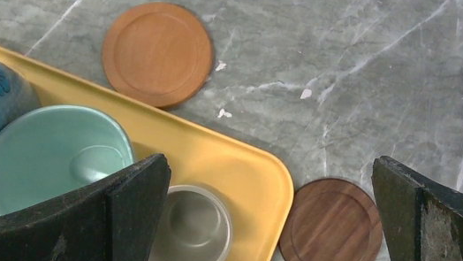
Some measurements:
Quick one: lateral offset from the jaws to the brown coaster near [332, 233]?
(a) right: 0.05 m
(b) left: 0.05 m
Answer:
(a) right: 0.05 m
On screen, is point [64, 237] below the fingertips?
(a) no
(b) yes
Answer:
(b) yes
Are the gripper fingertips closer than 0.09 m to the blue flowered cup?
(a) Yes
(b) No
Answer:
(b) No
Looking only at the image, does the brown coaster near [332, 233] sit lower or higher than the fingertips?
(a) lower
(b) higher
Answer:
(a) lower
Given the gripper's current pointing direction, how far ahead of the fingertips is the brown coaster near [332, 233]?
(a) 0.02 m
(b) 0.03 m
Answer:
(b) 0.03 m
